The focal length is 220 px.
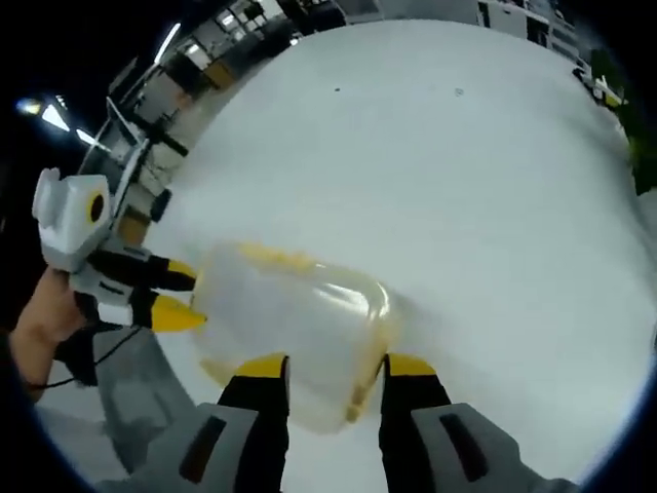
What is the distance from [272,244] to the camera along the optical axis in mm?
252

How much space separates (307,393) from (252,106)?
0.620m

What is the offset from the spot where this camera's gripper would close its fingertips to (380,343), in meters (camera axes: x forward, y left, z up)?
(0.044, -0.030, -0.022)

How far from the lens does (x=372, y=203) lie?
0.715 ft

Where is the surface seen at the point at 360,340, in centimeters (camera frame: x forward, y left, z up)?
(17.7, -2.5, -7.6)

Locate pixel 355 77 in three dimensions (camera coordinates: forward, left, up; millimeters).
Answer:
(322, -47, 344)

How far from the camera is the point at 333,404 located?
0.166 metres

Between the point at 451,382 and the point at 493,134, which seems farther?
the point at 493,134

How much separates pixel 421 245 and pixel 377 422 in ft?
0.547

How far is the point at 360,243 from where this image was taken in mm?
209

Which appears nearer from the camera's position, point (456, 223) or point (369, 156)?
point (456, 223)

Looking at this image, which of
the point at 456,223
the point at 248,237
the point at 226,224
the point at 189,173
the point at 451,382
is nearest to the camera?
the point at 451,382

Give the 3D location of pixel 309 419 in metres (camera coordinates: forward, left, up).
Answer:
(0.168, 0.022, -0.165)

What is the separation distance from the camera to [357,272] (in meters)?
0.200

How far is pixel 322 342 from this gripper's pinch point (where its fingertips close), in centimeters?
5.7

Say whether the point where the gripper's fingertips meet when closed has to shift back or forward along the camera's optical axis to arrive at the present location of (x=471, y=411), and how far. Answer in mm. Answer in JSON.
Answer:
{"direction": "back", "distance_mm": 83}

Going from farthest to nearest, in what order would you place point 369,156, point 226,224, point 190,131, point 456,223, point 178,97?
point 178,97, point 190,131, point 226,224, point 369,156, point 456,223

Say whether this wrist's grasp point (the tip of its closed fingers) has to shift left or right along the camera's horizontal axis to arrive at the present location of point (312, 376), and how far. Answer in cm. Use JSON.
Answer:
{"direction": "left", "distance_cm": 2.9}

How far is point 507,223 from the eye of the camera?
0.155m

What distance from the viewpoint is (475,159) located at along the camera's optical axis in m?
0.185

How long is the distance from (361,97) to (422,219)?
0.248 meters

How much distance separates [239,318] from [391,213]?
200 millimetres

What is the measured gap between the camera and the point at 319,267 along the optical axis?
0.705 feet

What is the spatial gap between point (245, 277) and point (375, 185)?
18.6 cm

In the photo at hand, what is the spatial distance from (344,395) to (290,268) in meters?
0.139

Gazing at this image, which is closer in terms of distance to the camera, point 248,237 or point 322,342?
point 322,342

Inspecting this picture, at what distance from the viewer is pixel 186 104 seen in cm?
365.9
